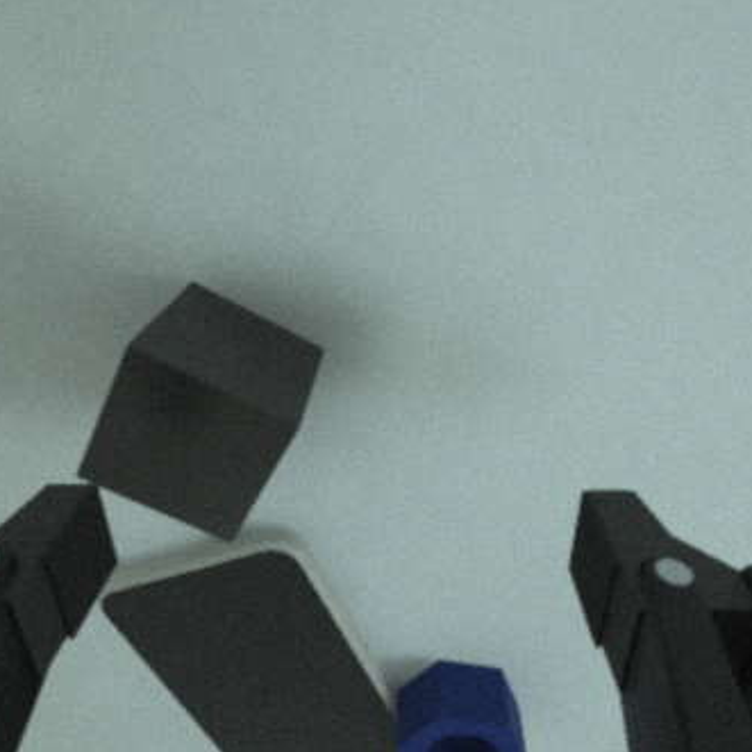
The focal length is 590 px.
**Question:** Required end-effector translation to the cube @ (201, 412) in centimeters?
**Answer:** left 2.9; up 1.1; forward 2.0

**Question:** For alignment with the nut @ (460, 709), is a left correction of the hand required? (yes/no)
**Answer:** no

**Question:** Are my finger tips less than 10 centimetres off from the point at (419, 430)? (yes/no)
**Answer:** yes

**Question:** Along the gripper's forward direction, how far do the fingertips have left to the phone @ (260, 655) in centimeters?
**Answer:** 5.1

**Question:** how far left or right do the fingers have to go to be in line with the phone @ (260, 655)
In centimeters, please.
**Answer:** left 3.5

